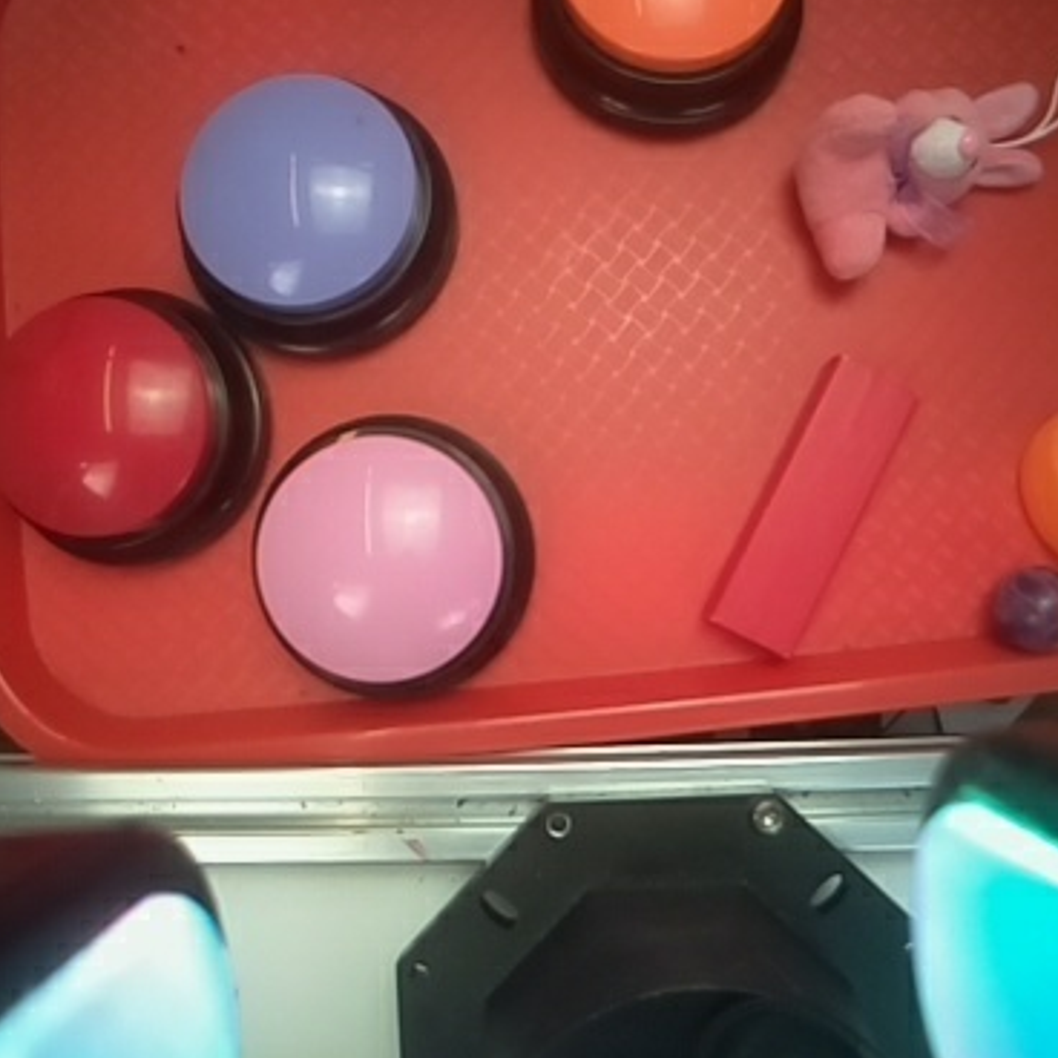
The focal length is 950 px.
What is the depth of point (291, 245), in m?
0.270
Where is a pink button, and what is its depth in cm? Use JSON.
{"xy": [386, 562], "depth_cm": 26.7}
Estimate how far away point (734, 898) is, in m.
0.245
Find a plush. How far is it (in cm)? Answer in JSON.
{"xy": [907, 168], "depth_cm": 27.9}
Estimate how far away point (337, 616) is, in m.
0.267
